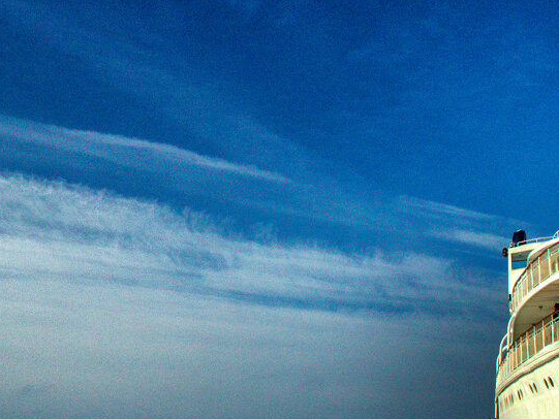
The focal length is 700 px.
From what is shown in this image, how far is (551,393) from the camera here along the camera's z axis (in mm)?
18286

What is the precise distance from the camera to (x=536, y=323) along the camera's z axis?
23425 mm

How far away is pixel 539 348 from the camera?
20566 millimetres

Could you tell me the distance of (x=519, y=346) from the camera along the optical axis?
22.8 meters

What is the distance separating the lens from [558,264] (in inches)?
818

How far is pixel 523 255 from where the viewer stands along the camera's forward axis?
27929mm

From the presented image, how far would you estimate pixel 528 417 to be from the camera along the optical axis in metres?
20.6

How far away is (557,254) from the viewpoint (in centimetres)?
2072

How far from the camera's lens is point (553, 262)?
20890mm
